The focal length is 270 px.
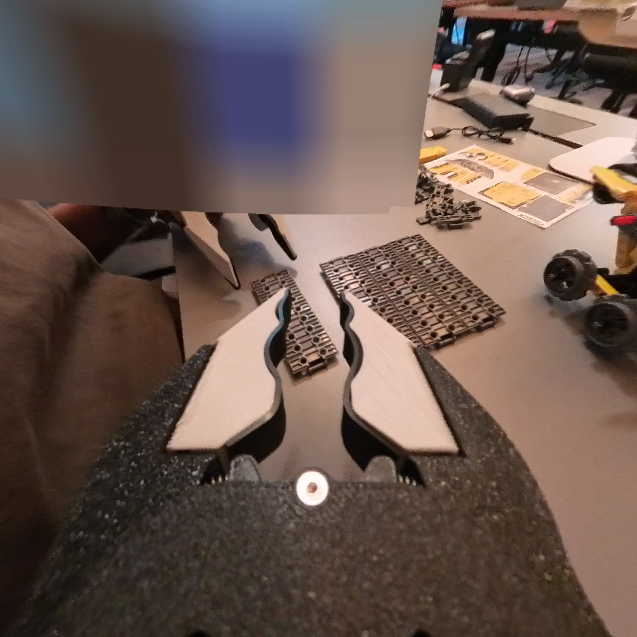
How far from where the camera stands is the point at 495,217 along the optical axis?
0.998 feet

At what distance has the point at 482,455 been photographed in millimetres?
62

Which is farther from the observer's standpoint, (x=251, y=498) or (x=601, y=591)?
(x=601, y=591)

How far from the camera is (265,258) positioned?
0.934 ft

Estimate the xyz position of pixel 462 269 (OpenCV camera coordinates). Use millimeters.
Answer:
(138, -46, 255)

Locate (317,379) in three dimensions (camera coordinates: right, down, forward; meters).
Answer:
(-0.001, 0.044, 0.195)

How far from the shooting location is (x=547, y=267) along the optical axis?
222mm

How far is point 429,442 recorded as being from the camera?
64mm

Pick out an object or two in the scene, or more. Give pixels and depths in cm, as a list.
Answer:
- mat (413, 293): 23.3 cm
- strip (305, 330): 21.6 cm
- black box (493, 110): 46.1 cm
- printed sheet (500, 182): 35.2 cm

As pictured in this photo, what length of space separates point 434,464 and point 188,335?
216 millimetres

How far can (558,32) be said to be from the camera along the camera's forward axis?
4.755ft

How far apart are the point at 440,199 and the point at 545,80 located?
4.42 m

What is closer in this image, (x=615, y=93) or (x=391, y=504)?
(x=391, y=504)

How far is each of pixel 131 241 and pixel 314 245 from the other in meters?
0.33

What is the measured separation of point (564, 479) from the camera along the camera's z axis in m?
0.15

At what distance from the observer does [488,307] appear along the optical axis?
21.6 cm

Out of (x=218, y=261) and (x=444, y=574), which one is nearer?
(x=444, y=574)

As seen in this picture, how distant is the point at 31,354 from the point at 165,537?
0.17 meters
